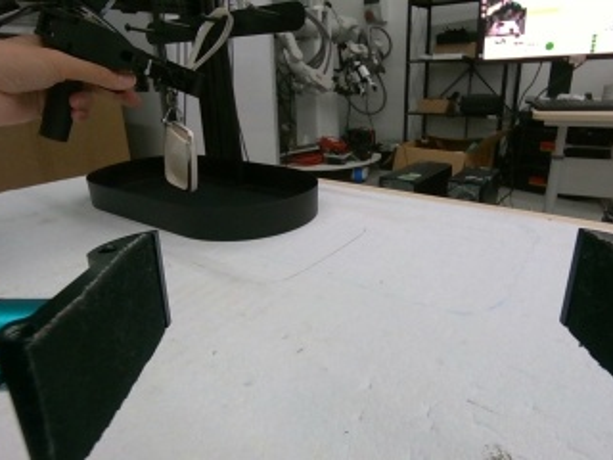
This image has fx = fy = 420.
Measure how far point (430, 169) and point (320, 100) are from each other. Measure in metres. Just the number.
1.494
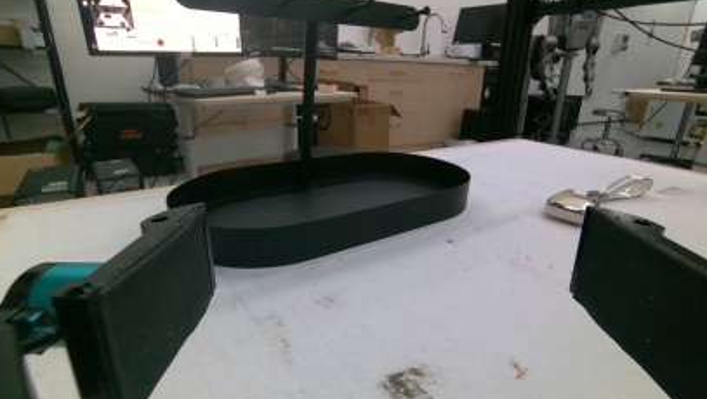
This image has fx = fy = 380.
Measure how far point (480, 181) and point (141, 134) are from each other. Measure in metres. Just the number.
2.476
